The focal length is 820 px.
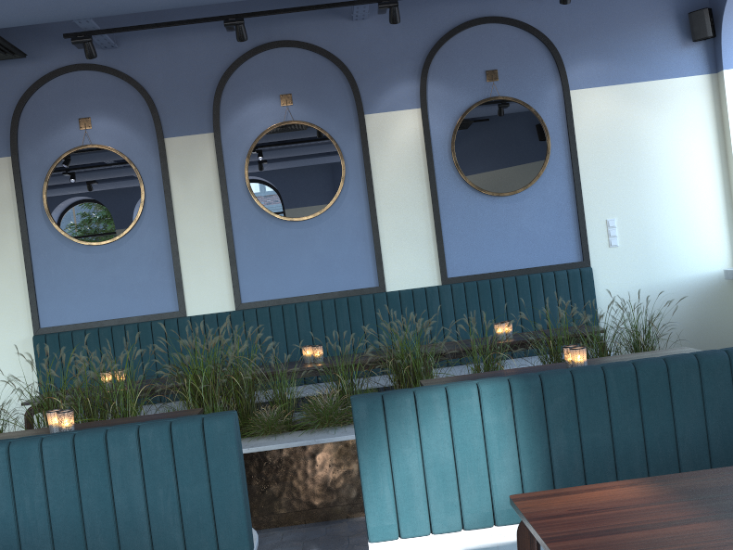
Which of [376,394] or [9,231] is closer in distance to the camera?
[376,394]

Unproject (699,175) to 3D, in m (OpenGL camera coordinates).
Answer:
(2.88, 0.86, -7.17)

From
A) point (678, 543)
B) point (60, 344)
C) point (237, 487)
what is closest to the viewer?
point (678, 543)

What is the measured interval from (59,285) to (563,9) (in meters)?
4.92

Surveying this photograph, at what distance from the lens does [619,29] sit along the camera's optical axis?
7.14 m

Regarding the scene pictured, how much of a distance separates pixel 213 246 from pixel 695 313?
4209mm

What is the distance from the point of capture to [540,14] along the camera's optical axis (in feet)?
23.3

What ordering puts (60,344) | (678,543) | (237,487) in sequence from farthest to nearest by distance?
(60,344)
(237,487)
(678,543)

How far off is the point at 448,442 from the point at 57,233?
515cm

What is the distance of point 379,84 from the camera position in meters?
7.06

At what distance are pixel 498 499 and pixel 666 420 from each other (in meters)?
0.64

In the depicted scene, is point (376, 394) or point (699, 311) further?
point (699, 311)

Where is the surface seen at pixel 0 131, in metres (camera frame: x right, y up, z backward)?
(-3.10, 1.22, -6.93)

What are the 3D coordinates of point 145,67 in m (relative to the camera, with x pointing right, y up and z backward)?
(-1.88, 1.77, -6.98)

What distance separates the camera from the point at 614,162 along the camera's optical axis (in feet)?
23.4

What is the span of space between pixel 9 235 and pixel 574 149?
487cm

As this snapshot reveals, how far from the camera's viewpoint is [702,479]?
6.84ft

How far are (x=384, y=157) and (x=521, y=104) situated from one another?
1.26 meters

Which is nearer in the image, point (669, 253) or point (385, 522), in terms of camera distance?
point (385, 522)

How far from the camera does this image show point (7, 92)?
6934 millimetres

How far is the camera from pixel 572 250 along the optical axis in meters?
7.13

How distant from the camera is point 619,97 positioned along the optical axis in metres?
7.14

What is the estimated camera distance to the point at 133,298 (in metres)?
6.99
